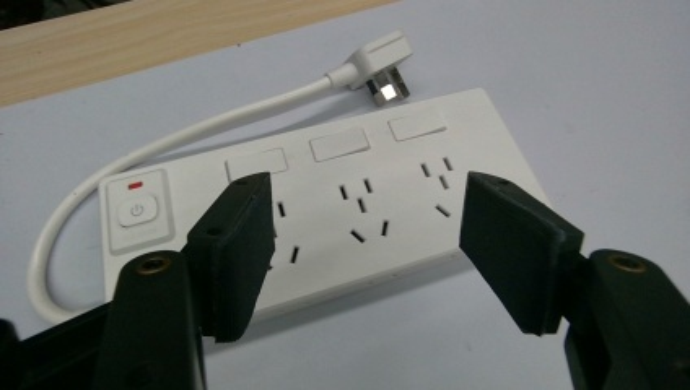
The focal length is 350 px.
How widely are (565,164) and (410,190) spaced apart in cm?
10.9

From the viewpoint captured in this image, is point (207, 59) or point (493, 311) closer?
point (493, 311)

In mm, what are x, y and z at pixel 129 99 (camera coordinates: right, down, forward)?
(-136, -60, 221)

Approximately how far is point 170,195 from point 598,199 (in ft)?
0.768

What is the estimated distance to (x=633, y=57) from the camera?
0.820ft

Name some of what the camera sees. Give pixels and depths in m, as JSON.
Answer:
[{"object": "white power strip", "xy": [326, 212], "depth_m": 0.170}, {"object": "switch", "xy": [137, 213], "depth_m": 0.164}, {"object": "plug", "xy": [383, 69], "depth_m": 0.202}]

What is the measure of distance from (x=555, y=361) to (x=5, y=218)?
0.292 metres

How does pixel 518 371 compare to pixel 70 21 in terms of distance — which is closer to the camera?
pixel 518 371

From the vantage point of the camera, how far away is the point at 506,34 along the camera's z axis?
0.838 ft

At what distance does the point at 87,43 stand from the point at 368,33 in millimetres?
213

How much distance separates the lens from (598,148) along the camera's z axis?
218 millimetres

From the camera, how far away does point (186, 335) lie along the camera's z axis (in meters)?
0.055

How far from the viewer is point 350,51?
0.244 m

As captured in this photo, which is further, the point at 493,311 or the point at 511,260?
the point at 493,311

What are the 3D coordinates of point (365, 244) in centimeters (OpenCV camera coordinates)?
(0.9, 2.3, 16.5)

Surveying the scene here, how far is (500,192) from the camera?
9.0 centimetres

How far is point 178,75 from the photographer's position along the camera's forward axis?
23.0 centimetres

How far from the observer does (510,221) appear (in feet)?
0.282
